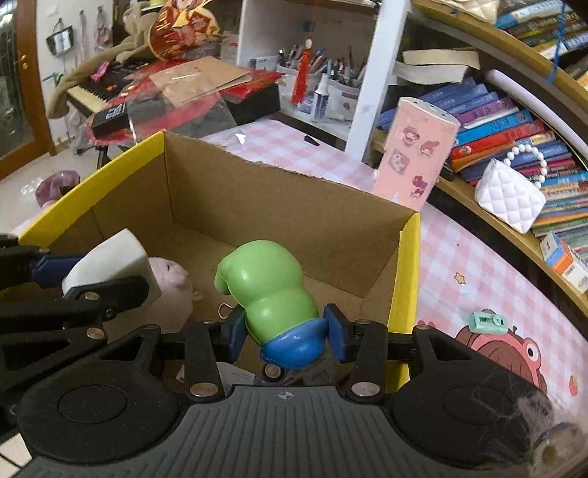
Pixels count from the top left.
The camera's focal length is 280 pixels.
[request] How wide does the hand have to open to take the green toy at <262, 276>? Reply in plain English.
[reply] Something like 0.037 metres.
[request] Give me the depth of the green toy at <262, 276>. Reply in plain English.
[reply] 0.132 metres, roughly.
